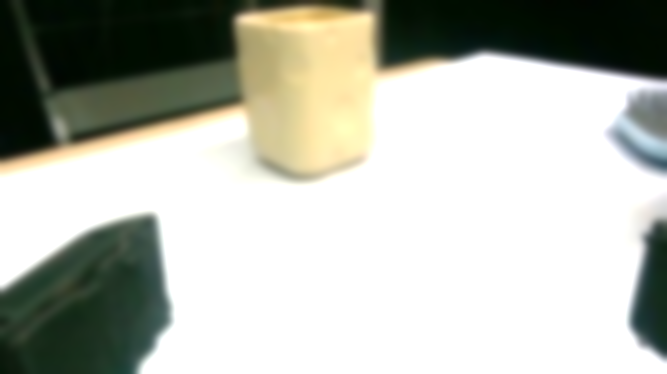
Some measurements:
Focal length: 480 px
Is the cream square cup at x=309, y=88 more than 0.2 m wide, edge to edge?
no
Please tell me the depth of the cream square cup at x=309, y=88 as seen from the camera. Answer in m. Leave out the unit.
0.326
